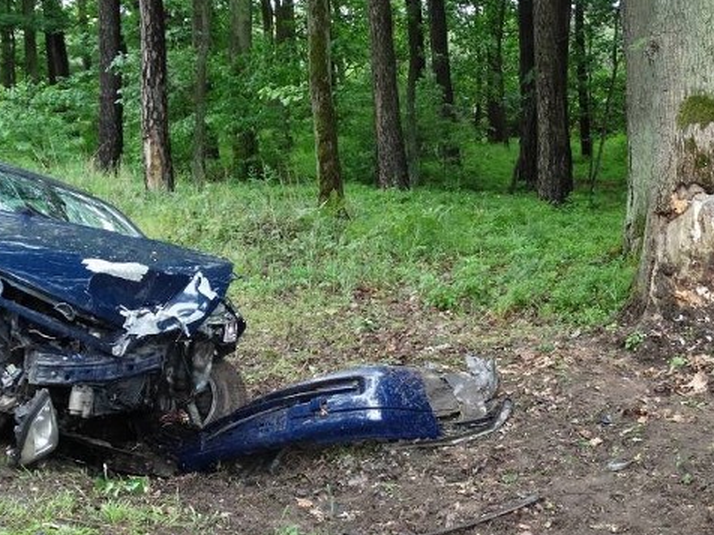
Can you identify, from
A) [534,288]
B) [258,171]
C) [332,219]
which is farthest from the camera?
[258,171]

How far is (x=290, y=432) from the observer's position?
571 cm

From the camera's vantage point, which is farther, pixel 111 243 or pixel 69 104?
pixel 69 104

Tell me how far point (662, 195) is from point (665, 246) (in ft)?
1.32

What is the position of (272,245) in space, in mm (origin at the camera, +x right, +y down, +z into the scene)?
(-1041, -282, 11426)

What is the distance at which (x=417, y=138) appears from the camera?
1869 centimetres

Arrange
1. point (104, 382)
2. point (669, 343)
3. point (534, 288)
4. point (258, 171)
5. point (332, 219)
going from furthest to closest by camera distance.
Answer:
1. point (258, 171)
2. point (332, 219)
3. point (534, 288)
4. point (669, 343)
5. point (104, 382)

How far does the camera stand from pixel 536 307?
842 cm

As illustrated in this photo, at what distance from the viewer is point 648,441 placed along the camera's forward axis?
547 centimetres

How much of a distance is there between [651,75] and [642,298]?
1797mm

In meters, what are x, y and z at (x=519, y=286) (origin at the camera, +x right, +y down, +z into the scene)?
(1.60, 0.19, 8.74)

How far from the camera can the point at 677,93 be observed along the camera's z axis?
6798 mm

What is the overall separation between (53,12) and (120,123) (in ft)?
33.2

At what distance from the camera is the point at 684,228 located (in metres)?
6.75

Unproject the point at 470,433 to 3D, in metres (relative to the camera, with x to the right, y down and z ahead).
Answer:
(0.76, 1.12, 6.00)

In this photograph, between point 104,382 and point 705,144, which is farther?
point 705,144

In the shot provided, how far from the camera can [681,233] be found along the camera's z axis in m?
6.77

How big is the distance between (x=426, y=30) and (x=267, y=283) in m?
16.8

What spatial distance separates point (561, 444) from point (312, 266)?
5361 millimetres

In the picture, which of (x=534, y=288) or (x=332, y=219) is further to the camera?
(x=332, y=219)

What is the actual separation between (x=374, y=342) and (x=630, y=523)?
3.95 metres

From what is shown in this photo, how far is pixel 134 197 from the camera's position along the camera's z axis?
1395cm

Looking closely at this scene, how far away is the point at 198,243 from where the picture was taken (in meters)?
11.8
